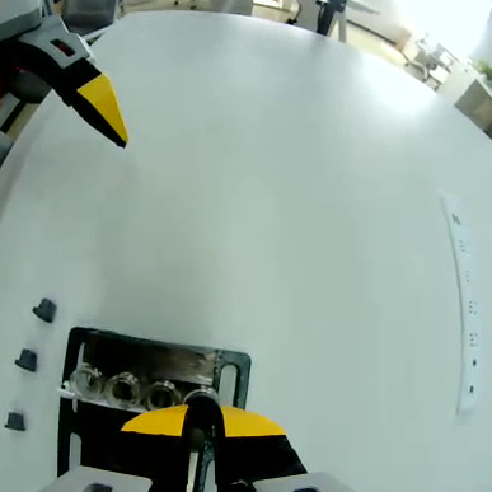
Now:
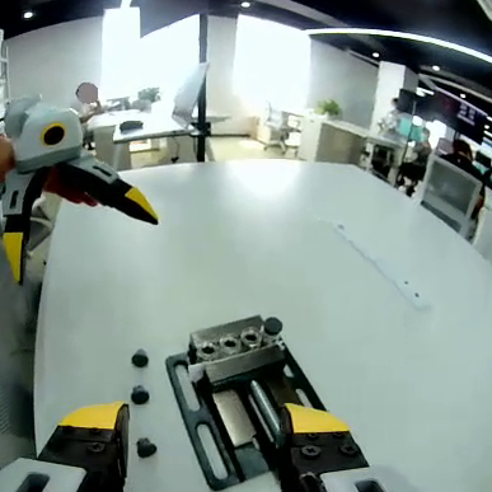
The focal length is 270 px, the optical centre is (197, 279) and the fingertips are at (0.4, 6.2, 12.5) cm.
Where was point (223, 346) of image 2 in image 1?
[110, 389]
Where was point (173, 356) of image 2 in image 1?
[82, 329]
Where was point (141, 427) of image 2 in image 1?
[20, 399]
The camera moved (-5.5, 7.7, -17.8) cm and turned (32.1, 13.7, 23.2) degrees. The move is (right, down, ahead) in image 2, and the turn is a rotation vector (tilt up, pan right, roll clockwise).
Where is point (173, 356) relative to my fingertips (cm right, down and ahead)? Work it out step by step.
Same point in image 1: (82, 329)
Lens distortion: large, but it has little effect on this depth
Without the rotation = (82, 329) rotated by (-32.1, -13.7, -23.2) degrees = (11, 655)
Parallax in y = 655 - 356 = 299 px
Pixels from centre = 655 - 279 = 376 px
Depth = (focal length * move down - pixels from centre * move ahead) / parallax = (270 * 7.7 - 376 * (-17.8)) / 299 = (2079 - (-6692.8)) / 299 = 8771.8 / 299 = 29.3 cm
Right of the camera ≈ -2.7 cm
Down from the camera ≈ 8.7 cm
From the fingertips = (right, down, depth) - fingertips = (-2.7, 8.7, 29.3) - (0.4, 6.2, 12.5) = (-3.1, 2.5, 16.8) cm
Would closing now pinch that exact spot? no
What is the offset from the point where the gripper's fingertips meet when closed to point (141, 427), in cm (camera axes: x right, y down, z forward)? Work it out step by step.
Same point in image 1: (20, 399)
Lens distortion: too large to triangulate
Estimated depth ≈ 22.7 cm
Right of the camera ≈ -5.4 cm
Down from the camera ≈ 14.2 cm
From the fingertips = (right, down, depth) - fingertips = (-5.4, 14.2, 22.7) - (0.4, 6.2, 12.5) = (-5.8, 8.0, 10.2) cm
Would closing now pinch that exact spot? no
